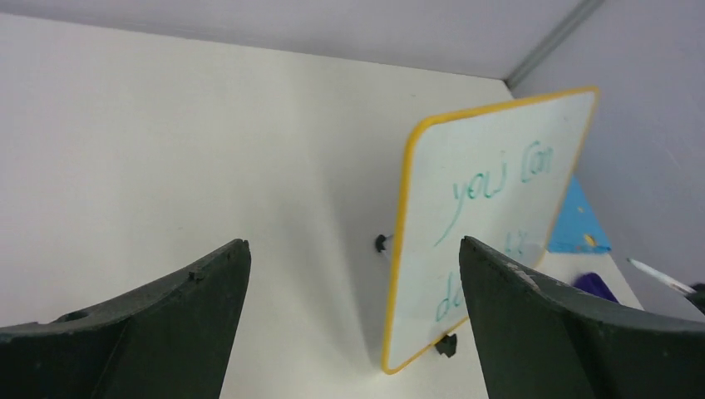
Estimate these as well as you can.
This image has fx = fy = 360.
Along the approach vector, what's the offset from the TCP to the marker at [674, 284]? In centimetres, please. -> Approximately 8.4 cm.
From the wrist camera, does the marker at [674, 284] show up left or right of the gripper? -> Right.
